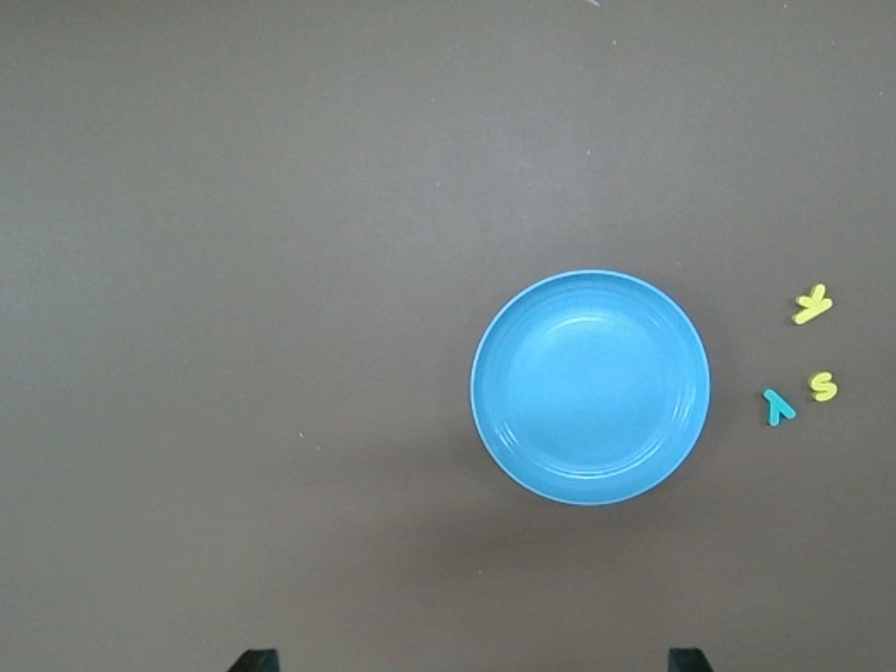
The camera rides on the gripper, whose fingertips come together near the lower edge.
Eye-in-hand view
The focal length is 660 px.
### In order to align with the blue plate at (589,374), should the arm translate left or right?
right

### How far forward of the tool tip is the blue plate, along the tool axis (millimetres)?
403

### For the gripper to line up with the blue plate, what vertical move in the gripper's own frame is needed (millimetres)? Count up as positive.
62

